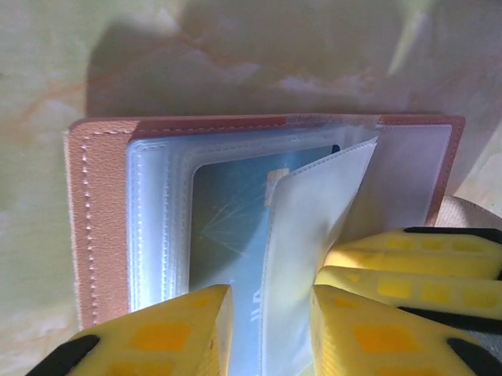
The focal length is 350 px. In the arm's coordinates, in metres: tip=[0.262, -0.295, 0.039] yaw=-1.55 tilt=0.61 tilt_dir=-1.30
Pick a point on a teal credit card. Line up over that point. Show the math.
Teal credit card: pixel (226, 225)
Going straight down, the gripper lands at: (247, 257)
Error right in the picture ≈ -0.006 m
Error up in the picture ≈ 0.012 m
Picture right, in the arm's axes = (cos(yaw), sin(yaw)) = (cos(-1.55), sin(-1.55)) = (0.021, -1.000)
Picture up, in the arm's axes = (-sin(yaw), cos(yaw)) = (1.000, 0.021)
Move = error right × picture right + error up × picture up = -0.006 × (0.021, -1.000) + 0.012 × (1.000, 0.021) = (0.012, 0.006) m
Goal = tip + move = (0.262, -0.295) + (0.012, 0.006) = (0.274, -0.289) m
Distance to move = √(0.012² + 0.006²) = 0.013 m
Already lined up (within 0.02 m)? 0.013 < 0.02, so yes
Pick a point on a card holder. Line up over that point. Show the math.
Card holder: pixel (98, 225)
Going straight down, the gripper lands at: (247, 257)
Error right in the picture ≈ -0.037 m
Error up in the picture ≈ 0.016 m
Picture right, in the arm's axes = (cos(yaw), sin(yaw)) = (cos(-1.55), sin(-1.55)) = (0.021, -1.000)
Picture up, in the arm's axes = (-sin(yaw), cos(yaw)) = (1.000, 0.021)
Move = error right × picture right + error up × picture up = -0.037 × (0.021, -1.000) + 0.016 × (1.000, 0.021) = (0.015, 0.037) m
Goal = tip + move = (0.262, -0.295) + (0.015, 0.037) = (0.277, -0.258) m
Distance to move = √(0.015² + 0.037²) = 0.040 m
Already lined up (within 0.02 m)? 0.040 ≥ 0.02, so no
